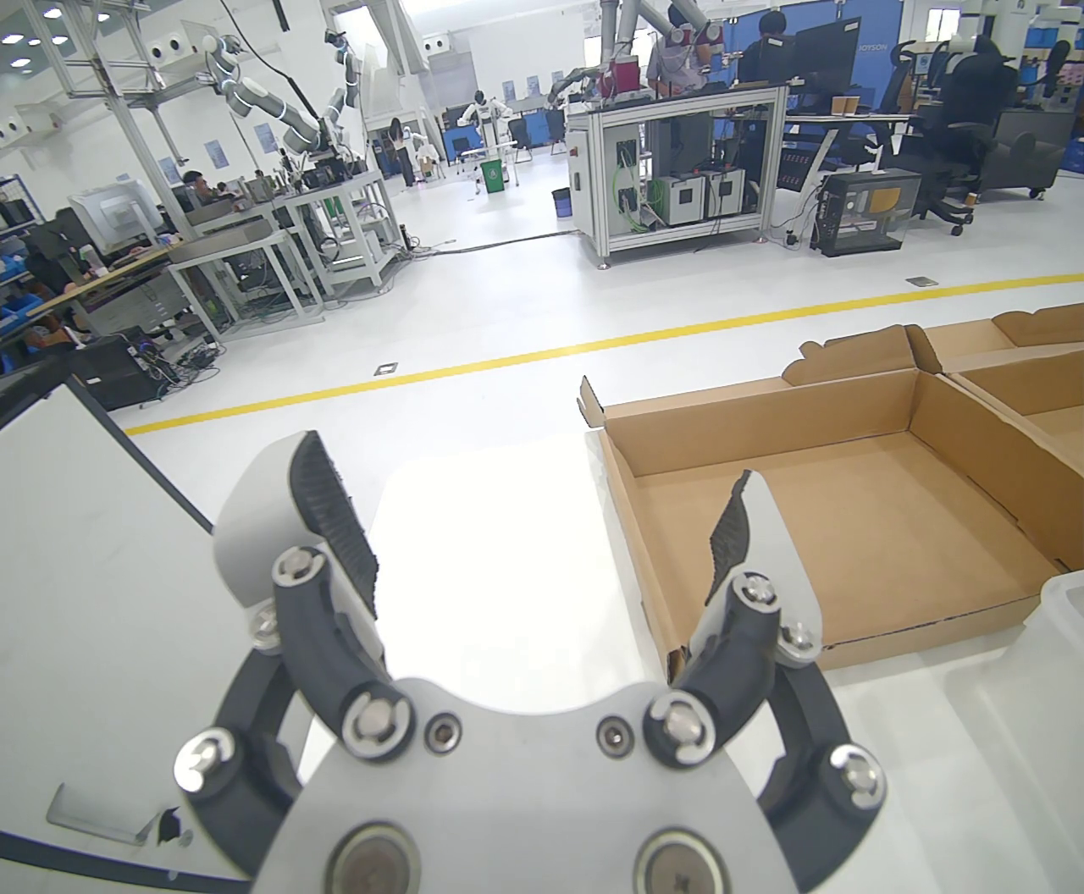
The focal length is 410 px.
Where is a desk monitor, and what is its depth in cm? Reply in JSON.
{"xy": [122, 212], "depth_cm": 281.1}
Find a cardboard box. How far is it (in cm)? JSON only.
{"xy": [931, 520], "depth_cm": 31.2}
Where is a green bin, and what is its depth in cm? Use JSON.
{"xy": [491, 168], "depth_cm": 552.5}
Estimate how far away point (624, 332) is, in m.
2.152
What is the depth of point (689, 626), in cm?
29.0
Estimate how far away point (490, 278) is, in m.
3.138
